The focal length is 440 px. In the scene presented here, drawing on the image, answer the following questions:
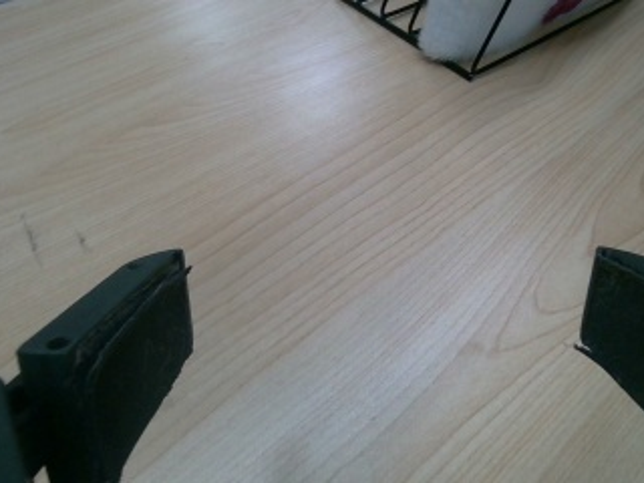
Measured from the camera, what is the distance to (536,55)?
298 millimetres

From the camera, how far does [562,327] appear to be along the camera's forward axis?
179 mm

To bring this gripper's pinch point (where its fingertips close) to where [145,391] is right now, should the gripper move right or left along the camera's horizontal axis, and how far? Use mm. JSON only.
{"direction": "left", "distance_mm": 45}

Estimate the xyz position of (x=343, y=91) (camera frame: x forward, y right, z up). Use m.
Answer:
(0.284, 0.014, 0.098)

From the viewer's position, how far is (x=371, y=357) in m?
0.178

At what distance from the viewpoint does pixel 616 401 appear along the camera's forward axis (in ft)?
0.526

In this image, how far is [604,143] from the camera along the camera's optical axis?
24.3 cm

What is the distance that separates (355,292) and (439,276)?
4.0 cm

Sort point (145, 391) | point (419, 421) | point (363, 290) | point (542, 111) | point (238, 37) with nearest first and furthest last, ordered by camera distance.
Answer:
point (145, 391) → point (419, 421) → point (363, 290) → point (542, 111) → point (238, 37)

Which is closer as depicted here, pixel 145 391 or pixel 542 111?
pixel 145 391

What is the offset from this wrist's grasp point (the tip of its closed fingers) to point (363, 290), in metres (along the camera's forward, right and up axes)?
(0.084, 0.004, -0.016)

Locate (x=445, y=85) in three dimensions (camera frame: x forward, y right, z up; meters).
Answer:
(0.283, 0.082, 0.102)

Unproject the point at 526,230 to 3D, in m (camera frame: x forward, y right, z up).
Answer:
(0.210, 0.100, 0.005)

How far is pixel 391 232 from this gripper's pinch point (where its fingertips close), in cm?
10.5

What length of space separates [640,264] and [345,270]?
13.4cm

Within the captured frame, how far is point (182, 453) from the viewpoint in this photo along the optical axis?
0.527ft

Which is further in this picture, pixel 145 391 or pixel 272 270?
pixel 272 270

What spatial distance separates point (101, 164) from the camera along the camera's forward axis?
256mm

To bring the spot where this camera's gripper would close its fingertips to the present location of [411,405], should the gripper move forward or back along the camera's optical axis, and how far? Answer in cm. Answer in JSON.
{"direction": "forward", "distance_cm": 5.3}

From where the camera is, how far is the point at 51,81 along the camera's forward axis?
1.011 ft

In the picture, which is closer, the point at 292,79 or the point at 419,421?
the point at 419,421

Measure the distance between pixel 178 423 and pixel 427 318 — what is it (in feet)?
0.355

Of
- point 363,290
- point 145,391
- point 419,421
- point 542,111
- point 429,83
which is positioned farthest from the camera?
point 429,83

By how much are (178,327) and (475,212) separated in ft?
0.569

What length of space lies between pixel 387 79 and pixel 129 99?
17.1 centimetres

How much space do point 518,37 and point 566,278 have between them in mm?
185

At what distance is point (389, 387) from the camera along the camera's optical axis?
17.0cm
